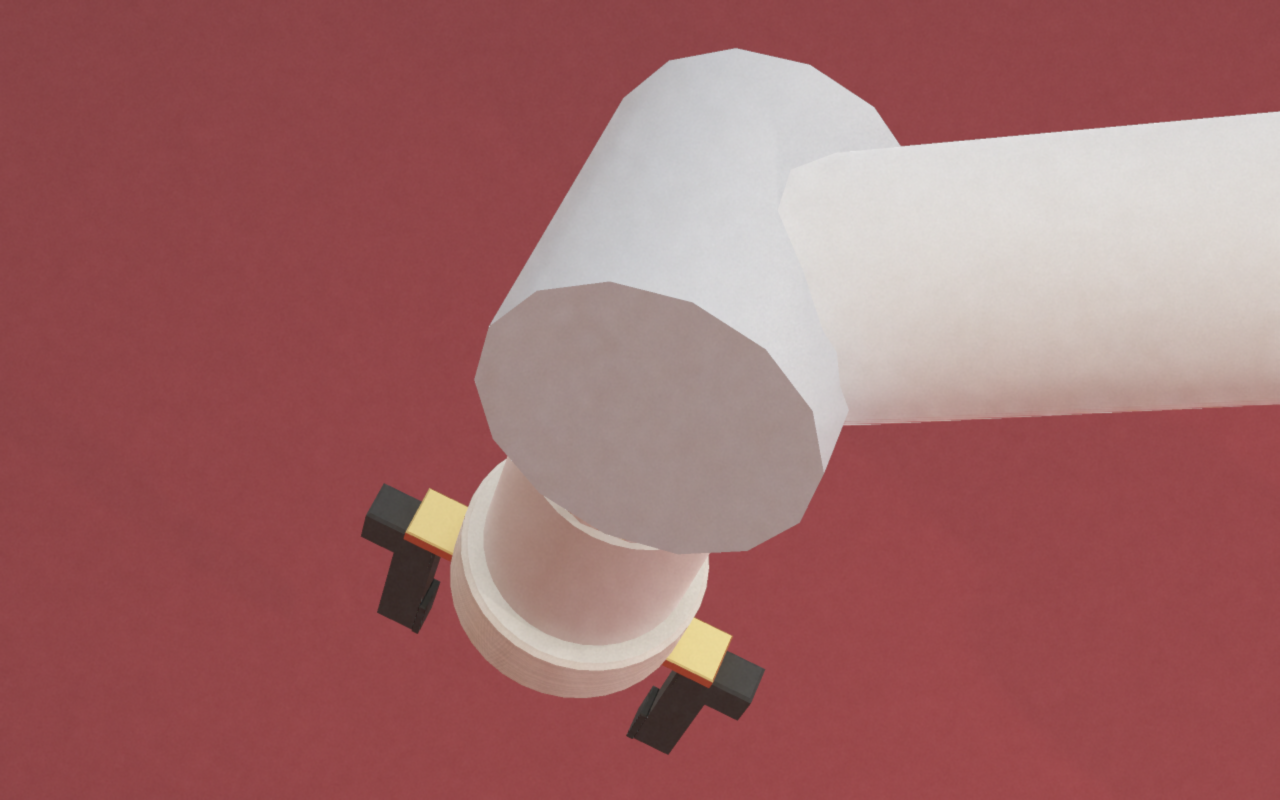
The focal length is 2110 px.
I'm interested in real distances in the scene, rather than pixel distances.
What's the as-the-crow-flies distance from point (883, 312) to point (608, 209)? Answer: roughly 2.4 inches
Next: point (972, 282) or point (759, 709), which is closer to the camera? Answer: Point (972, 282) is in front.
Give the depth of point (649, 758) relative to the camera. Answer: It's 31.1 inches away.
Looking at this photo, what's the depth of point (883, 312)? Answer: Roughly 17.1 inches from the viewpoint.
